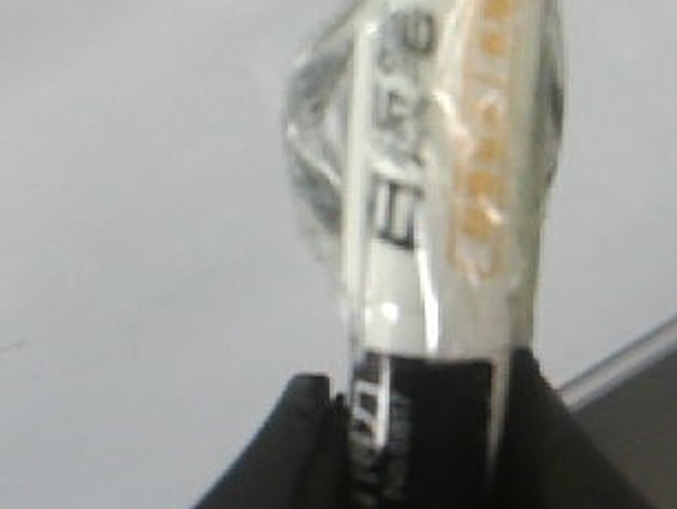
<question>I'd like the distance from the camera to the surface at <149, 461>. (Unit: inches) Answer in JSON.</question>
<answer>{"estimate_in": 14.1}</answer>
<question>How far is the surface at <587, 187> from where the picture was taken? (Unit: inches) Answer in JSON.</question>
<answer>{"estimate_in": 13.6}</answer>
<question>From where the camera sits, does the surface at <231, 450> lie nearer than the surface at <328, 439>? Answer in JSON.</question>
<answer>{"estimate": false}</answer>
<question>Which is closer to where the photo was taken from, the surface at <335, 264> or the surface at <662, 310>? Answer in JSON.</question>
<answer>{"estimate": "surface at <335, 264>"}</answer>
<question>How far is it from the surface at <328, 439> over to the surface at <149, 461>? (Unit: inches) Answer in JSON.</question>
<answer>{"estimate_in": 10.3}</answer>
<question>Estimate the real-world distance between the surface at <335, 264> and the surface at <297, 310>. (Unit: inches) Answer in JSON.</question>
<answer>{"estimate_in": 9.0}</answer>
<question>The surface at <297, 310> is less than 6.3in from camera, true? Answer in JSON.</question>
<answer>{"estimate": false}</answer>
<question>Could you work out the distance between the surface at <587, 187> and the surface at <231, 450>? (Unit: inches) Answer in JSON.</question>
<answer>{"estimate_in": 5.8}</answer>
